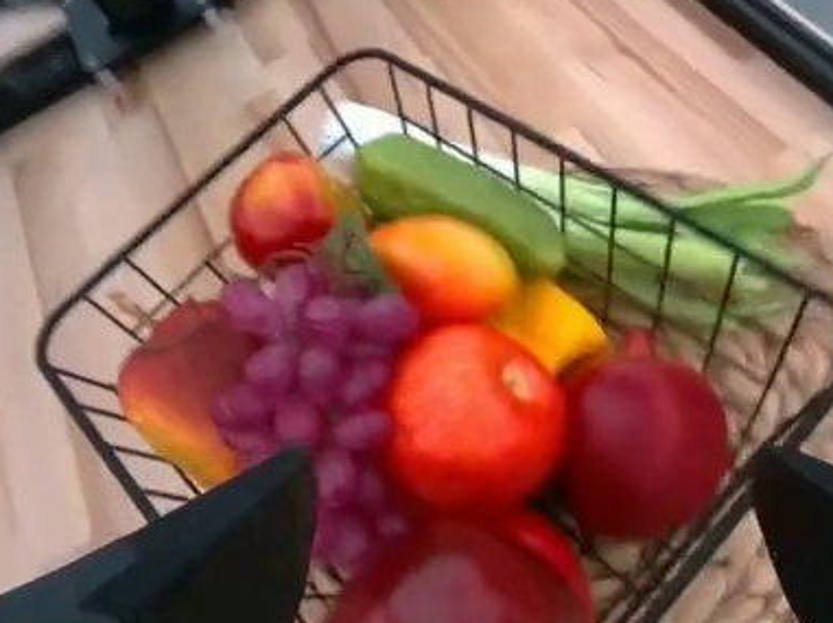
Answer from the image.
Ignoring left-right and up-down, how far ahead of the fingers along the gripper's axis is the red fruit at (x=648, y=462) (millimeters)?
about 147 mm
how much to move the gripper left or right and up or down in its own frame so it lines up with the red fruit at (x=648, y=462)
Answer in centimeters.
right 5.5 cm; down 8.2 cm
